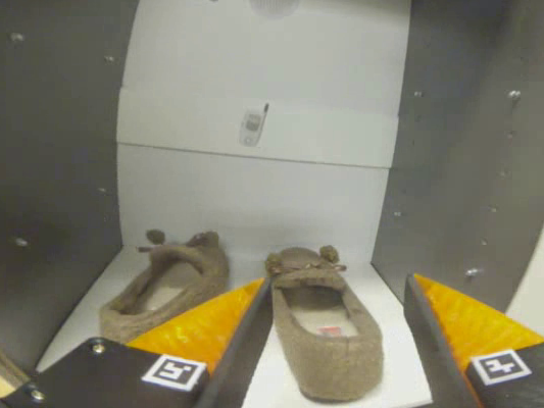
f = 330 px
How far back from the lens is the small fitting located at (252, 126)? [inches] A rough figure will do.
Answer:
About 15 inches.
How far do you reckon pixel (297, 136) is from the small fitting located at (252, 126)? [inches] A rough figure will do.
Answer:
About 2 inches.
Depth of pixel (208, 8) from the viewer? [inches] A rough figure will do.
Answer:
About 13 inches.
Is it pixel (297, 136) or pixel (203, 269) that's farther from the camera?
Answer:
Pixel (297, 136).
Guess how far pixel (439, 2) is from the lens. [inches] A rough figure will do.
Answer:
About 10 inches.
